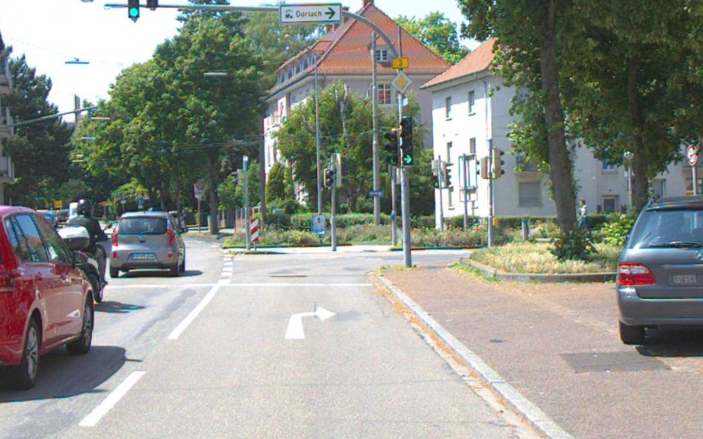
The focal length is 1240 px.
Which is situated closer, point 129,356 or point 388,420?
point 388,420

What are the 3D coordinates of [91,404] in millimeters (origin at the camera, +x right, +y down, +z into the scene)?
(-2108, 1432, 9974)

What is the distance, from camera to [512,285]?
21759 millimetres

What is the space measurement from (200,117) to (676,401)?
67.8 metres

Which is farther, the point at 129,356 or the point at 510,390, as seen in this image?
the point at 129,356

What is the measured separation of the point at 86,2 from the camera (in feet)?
135

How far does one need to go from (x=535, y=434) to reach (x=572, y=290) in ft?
38.3

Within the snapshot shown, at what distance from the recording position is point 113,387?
1110 centimetres

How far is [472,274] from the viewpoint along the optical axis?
83.9 feet

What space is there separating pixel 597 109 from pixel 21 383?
81.9ft

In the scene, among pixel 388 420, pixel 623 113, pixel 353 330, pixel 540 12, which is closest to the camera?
pixel 388 420

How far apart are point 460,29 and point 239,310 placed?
10884mm

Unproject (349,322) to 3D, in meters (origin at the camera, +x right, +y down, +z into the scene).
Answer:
(-0.02, 1.38, 17.40)

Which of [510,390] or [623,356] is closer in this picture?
[510,390]

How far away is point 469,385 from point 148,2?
19.4 m

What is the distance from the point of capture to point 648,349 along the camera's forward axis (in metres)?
12.6

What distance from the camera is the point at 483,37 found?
2776 centimetres

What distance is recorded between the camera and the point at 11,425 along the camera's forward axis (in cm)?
916

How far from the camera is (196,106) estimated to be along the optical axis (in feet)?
248

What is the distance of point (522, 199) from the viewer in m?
78.5

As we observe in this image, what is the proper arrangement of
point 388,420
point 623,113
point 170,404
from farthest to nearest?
point 623,113, point 170,404, point 388,420

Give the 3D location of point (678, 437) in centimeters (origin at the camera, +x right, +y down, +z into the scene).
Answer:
(213, 136, 809)

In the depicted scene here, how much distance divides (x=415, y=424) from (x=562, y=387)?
78.9 inches
